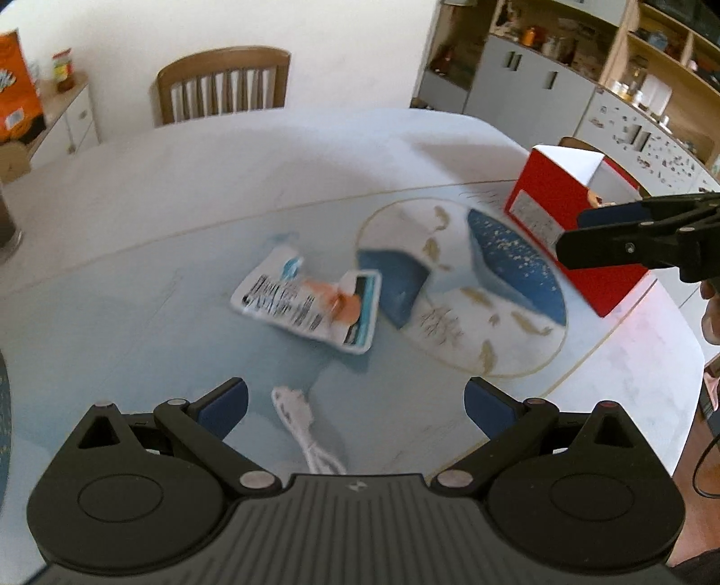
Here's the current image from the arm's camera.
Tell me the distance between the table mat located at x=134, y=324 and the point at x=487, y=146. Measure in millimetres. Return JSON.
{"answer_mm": 664}
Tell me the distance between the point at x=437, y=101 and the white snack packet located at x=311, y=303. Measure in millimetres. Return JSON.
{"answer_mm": 3127}
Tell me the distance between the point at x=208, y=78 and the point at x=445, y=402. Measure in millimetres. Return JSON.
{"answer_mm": 1158}
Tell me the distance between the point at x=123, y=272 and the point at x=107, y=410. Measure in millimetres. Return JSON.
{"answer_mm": 251}
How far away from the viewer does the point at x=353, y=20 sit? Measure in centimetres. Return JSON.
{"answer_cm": 92.8}
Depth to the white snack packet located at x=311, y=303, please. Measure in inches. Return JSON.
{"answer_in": 10.4}
